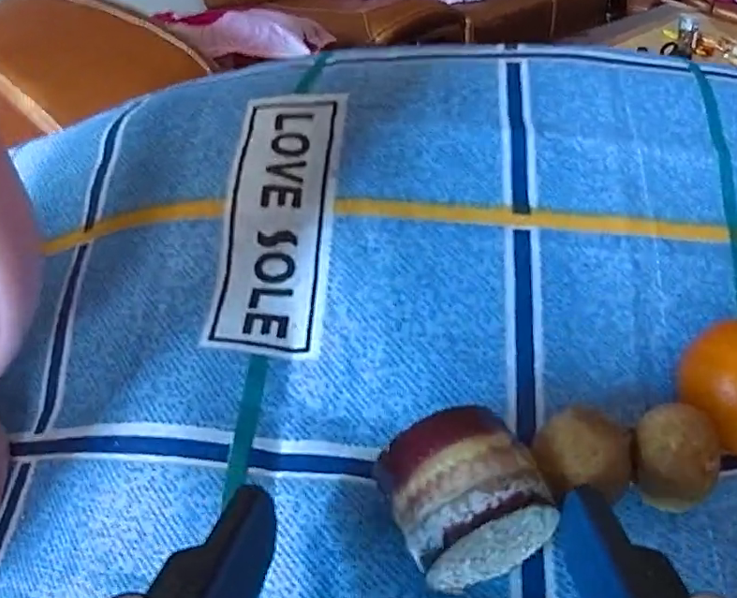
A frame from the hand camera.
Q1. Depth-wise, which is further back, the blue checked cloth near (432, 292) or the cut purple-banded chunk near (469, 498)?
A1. the blue checked cloth

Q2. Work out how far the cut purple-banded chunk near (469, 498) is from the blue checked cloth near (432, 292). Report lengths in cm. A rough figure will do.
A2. 8 cm

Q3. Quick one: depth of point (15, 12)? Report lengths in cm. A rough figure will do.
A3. 76 cm

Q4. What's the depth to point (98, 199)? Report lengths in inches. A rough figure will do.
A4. 8 in

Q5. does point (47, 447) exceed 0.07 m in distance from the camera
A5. yep

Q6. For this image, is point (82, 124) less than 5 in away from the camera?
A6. nope

